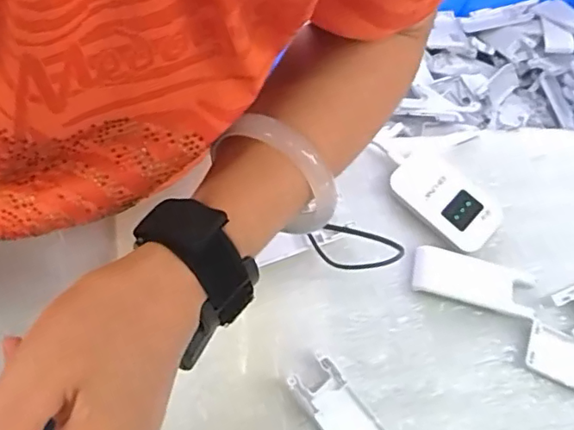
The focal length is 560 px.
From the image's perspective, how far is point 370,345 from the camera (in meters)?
0.47

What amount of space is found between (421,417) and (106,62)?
0.37 metres

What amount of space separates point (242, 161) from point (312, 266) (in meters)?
0.23

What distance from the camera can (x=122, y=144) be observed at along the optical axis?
9.58 inches

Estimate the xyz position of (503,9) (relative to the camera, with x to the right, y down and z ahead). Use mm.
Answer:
(332, -317, 855)

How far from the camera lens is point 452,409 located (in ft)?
1.52

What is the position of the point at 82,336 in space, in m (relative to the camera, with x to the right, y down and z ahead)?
(-0.072, 0.042, 0.196)

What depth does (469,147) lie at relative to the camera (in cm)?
55.2

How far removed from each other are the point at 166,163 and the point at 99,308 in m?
0.07

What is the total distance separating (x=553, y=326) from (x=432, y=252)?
4.54 inches

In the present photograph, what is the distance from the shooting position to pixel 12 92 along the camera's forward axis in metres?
0.20

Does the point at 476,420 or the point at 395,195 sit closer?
the point at 476,420

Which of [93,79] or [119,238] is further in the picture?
[119,238]

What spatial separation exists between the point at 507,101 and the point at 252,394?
62.1cm

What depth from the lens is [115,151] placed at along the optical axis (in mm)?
244

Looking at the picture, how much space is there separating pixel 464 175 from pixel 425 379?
0.18m

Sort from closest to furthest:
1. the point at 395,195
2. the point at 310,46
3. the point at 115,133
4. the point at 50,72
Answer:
the point at 50,72, the point at 115,133, the point at 310,46, the point at 395,195

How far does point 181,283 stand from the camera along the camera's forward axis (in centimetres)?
22.7

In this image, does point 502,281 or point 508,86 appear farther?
point 508,86

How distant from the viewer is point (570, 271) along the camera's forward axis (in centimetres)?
51.9

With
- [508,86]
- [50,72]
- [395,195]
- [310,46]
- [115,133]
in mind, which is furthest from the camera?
[508,86]

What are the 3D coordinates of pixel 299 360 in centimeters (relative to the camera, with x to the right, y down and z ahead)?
(0.9, 11.2, 45.1)

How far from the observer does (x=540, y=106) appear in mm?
831
